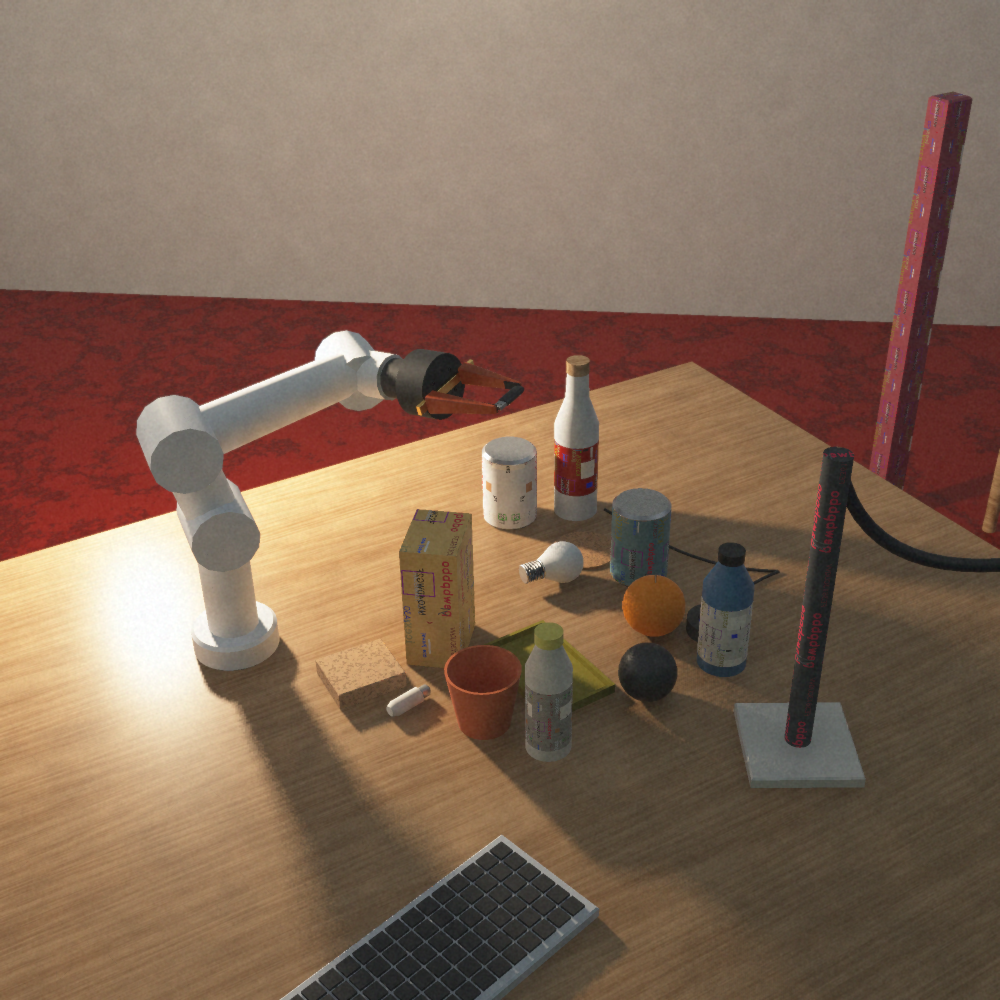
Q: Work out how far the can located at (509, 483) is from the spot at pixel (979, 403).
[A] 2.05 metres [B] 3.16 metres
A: A
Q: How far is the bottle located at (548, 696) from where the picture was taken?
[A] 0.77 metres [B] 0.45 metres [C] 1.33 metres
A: C
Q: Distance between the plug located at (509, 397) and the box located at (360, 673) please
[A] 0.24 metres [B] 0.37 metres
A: B
